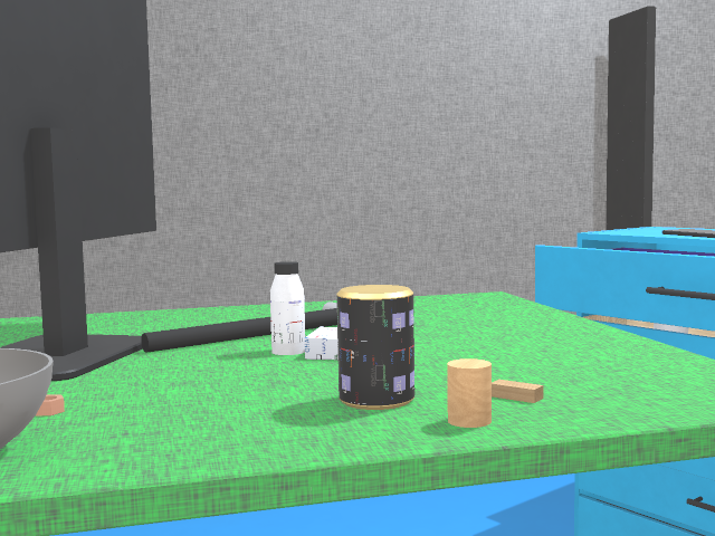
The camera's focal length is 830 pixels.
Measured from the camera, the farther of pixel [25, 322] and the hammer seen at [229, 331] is pixel [25, 322].
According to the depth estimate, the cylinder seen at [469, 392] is 71.6 cm from the camera.
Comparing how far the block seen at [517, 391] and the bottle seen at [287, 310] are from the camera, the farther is the bottle.
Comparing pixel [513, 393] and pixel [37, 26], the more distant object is pixel [37, 26].
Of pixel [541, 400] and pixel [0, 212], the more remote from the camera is pixel [0, 212].
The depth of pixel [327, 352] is 100.3 cm.
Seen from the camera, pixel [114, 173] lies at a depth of 117.8 cm.
